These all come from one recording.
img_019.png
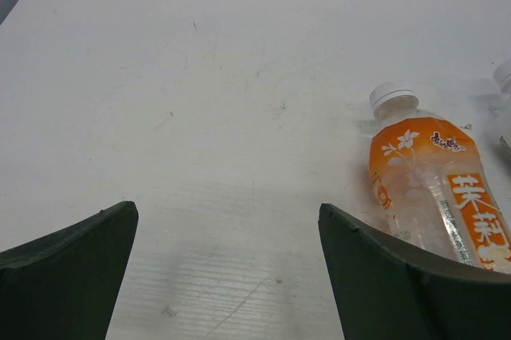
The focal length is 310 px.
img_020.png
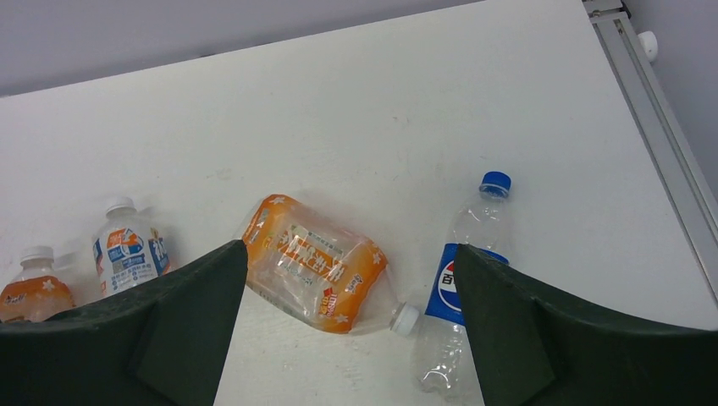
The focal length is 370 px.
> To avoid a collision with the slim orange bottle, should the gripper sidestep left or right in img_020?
right
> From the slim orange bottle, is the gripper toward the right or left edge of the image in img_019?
left
